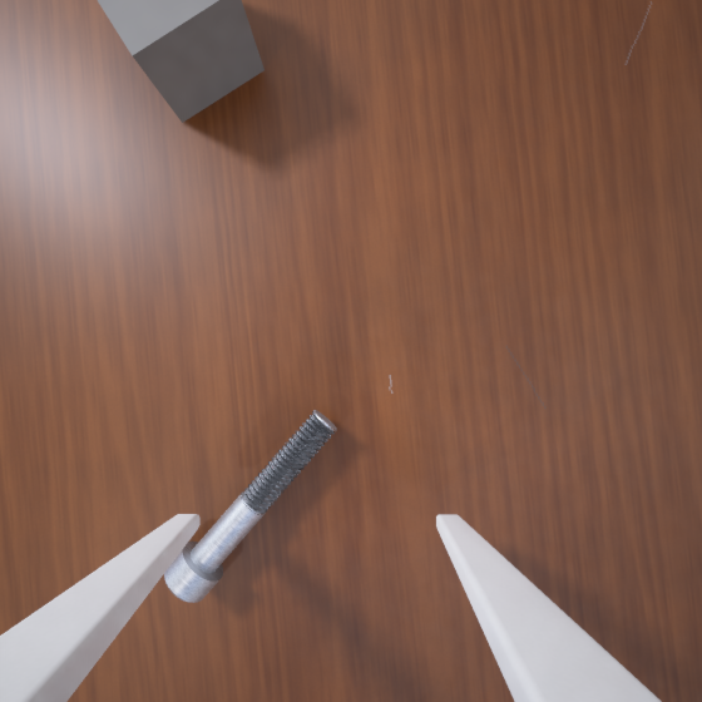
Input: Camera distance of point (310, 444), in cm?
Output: That's 16.1 centimeters.
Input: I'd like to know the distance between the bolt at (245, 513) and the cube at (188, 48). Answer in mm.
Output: About 162 millimeters, straight-line.
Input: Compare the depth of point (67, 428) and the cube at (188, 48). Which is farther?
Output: It's point (67, 428).
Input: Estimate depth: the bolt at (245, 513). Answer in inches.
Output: Depth: 6.3 inches.
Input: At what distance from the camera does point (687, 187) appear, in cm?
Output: 17.5 centimeters.
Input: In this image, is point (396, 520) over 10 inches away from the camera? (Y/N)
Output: N
